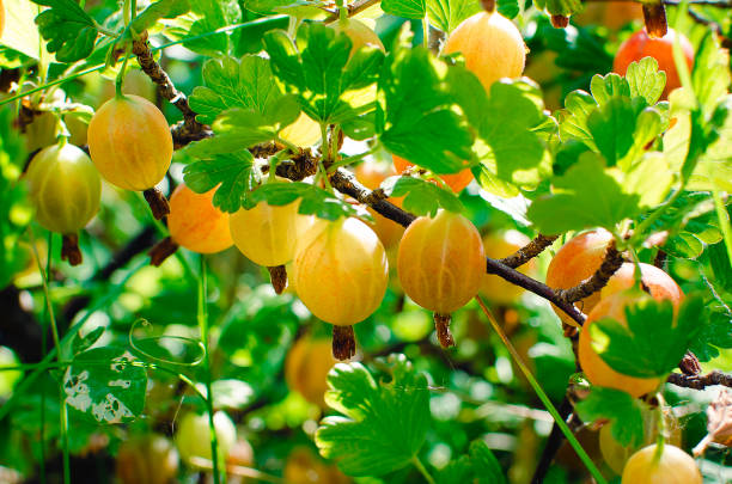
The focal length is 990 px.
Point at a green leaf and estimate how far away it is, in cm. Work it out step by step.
Pixel: (421, 112)
Edges: (395, 50), (446, 172)
Size in the image = √((446 - 395)² + (172 - 50)²) = 132 px
True size ≈ 2.5 cm
Depth = focal length × true size / size in the image = 990 × 2.5 / 132 = 18.8 cm
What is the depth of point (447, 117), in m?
0.187
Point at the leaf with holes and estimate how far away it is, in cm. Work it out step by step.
Pixel: (105, 385)
Edges: (66, 371), (144, 398)
Size in the image = √((144 - 66)² + (398 - 371)²) = 83 px
True size ≈ 2.0 cm
Depth = focal length × true size / size in the image = 990 × 2.0 / 83 = 23.9 cm
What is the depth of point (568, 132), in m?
0.221
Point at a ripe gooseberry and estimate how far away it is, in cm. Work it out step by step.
Pixel: (341, 277)
Edges: (341, 359), (342, 218)
Size in the image = √((342 - 341)² + (359 - 218)²) = 141 px
True size ≈ 2.9 cm
Depth = focal length × true size / size in the image = 990 × 2.9 / 141 = 20.4 cm
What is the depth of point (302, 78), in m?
0.191
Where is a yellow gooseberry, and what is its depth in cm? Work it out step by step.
Pixel: (441, 262)
Edges: (439, 314), (443, 209)
Size in the image = √((443 - 439)² + (314 - 209)²) = 105 px
True size ≈ 2.2 cm
Depth = focal length × true size / size in the image = 990 × 2.2 / 105 = 20.7 cm
